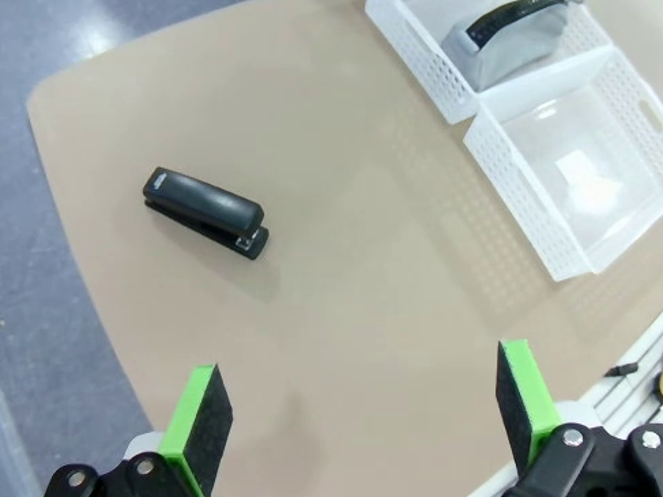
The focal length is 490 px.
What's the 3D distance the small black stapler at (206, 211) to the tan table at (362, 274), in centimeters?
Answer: 16 cm
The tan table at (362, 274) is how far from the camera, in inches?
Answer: 19 in
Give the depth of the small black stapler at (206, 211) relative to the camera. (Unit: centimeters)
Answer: 40 cm
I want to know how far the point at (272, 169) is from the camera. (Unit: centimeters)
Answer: 49 cm
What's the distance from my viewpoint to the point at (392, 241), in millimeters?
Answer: 487 mm
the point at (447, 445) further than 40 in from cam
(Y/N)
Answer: N
